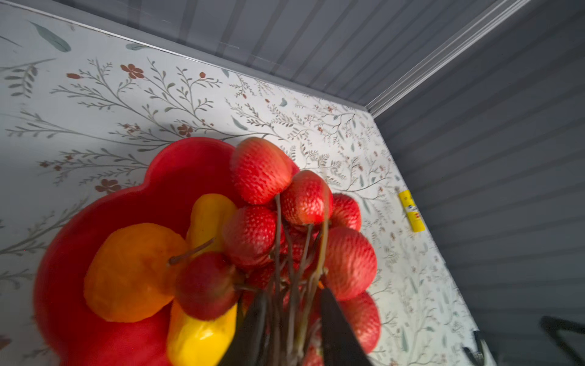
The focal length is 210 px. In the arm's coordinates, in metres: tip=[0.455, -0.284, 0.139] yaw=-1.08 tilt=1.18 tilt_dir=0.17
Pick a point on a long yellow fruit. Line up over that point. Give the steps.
Long yellow fruit: at (198, 341)
Spot straight below the gripper: (207, 314)
Error right in the picture ≈ -0.017 m
Error up in the picture ≈ -0.017 m
Picture right, in the arm's axes = (cos(yaw), sin(yaw)) = (cos(-1.08), sin(-1.08)) = (0.471, -0.882)
Picture up, in the arm's axes = (-sin(yaw), cos(yaw)) = (0.882, 0.471)
Move = error right × picture right + error up × picture up = -0.017 × (0.471, -0.882) + (-0.017) × (0.882, 0.471) = (-0.023, 0.007) m
New position = tip + move = (0.455, -0.284) + (-0.023, 0.007) = (0.432, -0.277) m
Distance to move = √((-0.023)² + 0.007²) = 0.024 m
Lined up before moving (within 0.02 m)? 0.024 ≥ 0.02, so no
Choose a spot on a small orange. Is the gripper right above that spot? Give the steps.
Small orange: at (129, 284)
Spot straight below the gripper: (207, 314)
Error right in the picture ≈ -0.062 m
Error up in the picture ≈ 0.008 m
Picture right, in the arm's axes = (cos(yaw), sin(yaw)) = (cos(-1.08), sin(-1.08)) = (0.471, -0.882)
Picture up, in the arm's axes = (-sin(yaw), cos(yaw)) = (0.882, 0.471)
Move = error right × picture right + error up × picture up = -0.062 × (0.471, -0.882) + 0.008 × (0.882, 0.471) = (-0.022, 0.058) m
New position = tip + move = (0.455, -0.284) + (-0.022, 0.058) = (0.433, -0.226) m
Distance to move = √((-0.022)² + 0.058²) = 0.062 m
Lined up (within 0.02 m)? 0.062 ≥ 0.02, so no
